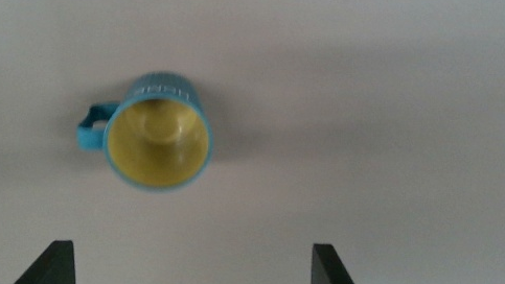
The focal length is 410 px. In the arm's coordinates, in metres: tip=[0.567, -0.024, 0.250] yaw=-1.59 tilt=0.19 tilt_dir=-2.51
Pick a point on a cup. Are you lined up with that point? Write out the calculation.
Cup: pixel (156, 140)
Where the gripper would land: (180, 98)
Gap right in the image ≈ -0.025 m
Gap up in the image ≈ -0.041 m
Image right, in the arm's axes = (cos(yaw), sin(yaw)) = (cos(-1.59), sin(-1.59)) = (-0.019, -1.000)
Image up, in the arm's axes = (-sin(yaw), cos(yaw)) = (1.000, -0.019)
Move = gap right · image right + gap up · image up = -0.025 · (-0.019, -1.000) + (-0.041) · (1.000, -0.019) = (-0.041, 0.026) m
New position = tip + move = (0.567, -0.024) + (-0.041, 0.026) = (0.526, 0.002) m
Distance to move = √((-0.041)² + 0.026²) = 0.049 m
Lined up (within 0.02 m)? 0.049 ≥ 0.02, so no
